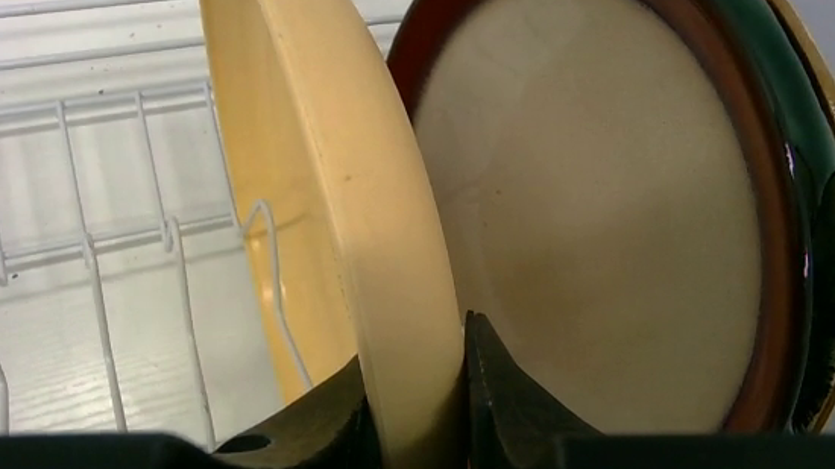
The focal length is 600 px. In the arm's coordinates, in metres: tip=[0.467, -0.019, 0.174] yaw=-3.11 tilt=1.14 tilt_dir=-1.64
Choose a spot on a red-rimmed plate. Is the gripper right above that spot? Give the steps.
Red-rimmed plate: at (608, 202)
Spot straight below the gripper: (384, 367)
Error right in the image: about 0.056 m
Error up in the image: about 0.042 m
Image right, in the arm's axes = (cos(yaw), sin(yaw)) = (cos(-3.11), sin(-3.11)) = (-1.000, -0.032)
Image up, in the arm's axes = (-sin(yaw), cos(yaw)) = (0.032, -1.000)
Move = error right * image right + error up * image up = 0.056 * (-1.000, -0.032) + 0.042 * (0.032, -1.000) = (-0.055, -0.044) m
New position = tip + move = (0.467, -0.019) + (-0.055, -0.044) = (0.412, -0.063) m
Distance to move = sqrt((-0.055)^2 + (-0.044)^2) = 0.070 m
Lined up (within 0.02 m)? 0.070 >= 0.02, so no
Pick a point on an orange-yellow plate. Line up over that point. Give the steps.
Orange-yellow plate: at (296, 187)
Spot straight below the gripper: (384, 367)
Error right in the image: about -0.041 m
Error up in the image: about 0.061 m
Image right, in the arm's axes = (cos(yaw), sin(yaw)) = (cos(-3.11), sin(-3.11)) = (-1.000, -0.032)
Image up, in the arm's axes = (-sin(yaw), cos(yaw)) = (0.032, -1.000)
Move = error right * image right + error up * image up = -0.041 * (-1.000, -0.032) + 0.061 * (0.032, -1.000) = (0.043, -0.060) m
New position = tip + move = (0.467, -0.019) + (0.043, -0.060) = (0.510, -0.079) m
Distance to move = sqrt(0.043^2 + (-0.060)^2) = 0.074 m
Lined up to begin with (within 0.02 m)? 0.074 >= 0.02, so no
